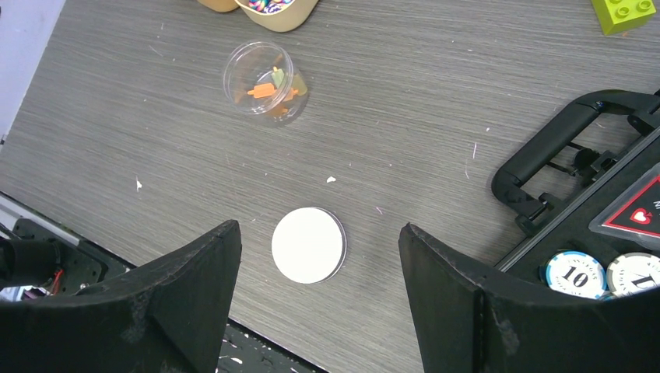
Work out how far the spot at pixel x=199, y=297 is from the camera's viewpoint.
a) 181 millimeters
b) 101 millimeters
b
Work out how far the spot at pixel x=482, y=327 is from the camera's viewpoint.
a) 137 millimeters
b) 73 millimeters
b
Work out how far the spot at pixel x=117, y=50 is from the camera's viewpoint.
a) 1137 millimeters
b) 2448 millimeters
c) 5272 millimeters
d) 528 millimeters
d
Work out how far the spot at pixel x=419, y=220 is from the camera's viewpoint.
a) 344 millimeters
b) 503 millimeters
a
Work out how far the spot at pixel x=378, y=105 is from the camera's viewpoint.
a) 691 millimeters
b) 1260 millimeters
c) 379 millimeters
c
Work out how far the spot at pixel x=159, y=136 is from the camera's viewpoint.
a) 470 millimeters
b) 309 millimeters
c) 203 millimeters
a
